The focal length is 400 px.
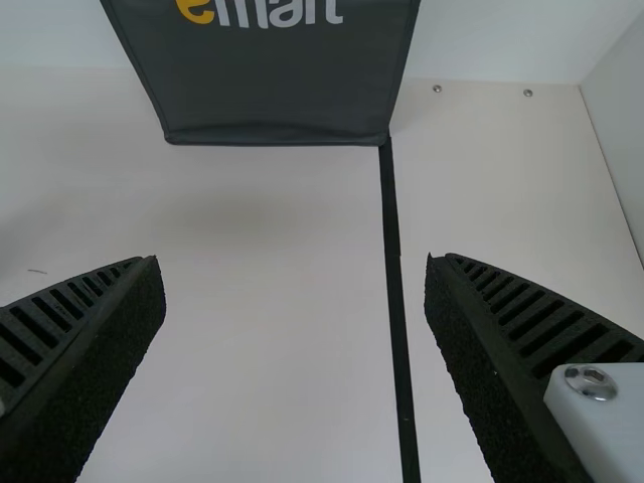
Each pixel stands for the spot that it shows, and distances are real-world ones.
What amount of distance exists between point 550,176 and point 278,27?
0.406 metres

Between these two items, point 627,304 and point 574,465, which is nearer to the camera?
point 574,465

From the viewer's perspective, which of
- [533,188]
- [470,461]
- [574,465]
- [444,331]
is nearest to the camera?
[574,465]

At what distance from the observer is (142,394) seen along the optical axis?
0.395 metres

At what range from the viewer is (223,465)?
372 millimetres

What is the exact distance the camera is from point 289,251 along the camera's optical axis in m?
0.469

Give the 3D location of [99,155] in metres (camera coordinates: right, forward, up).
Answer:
(-0.294, 0.515, 0.112)

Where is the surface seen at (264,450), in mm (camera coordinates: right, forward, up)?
(-57, 380, -202)

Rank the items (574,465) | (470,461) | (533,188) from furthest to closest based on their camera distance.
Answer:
(533,188) → (470,461) → (574,465)

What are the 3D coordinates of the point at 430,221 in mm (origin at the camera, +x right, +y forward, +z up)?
(134, 495, 24)

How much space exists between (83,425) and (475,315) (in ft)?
0.268

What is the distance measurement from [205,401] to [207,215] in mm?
213

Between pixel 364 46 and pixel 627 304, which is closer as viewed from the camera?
pixel 364 46

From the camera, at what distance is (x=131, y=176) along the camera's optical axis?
19.79 inches

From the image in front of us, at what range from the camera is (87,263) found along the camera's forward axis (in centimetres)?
45.1

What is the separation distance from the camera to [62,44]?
545mm

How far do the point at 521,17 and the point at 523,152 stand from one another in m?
0.174

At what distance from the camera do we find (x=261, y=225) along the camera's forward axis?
1.580 feet

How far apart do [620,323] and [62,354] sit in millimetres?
553

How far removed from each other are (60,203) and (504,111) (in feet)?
2.026

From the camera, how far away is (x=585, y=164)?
0.546m

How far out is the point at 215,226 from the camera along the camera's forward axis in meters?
0.478

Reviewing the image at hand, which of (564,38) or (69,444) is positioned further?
(564,38)
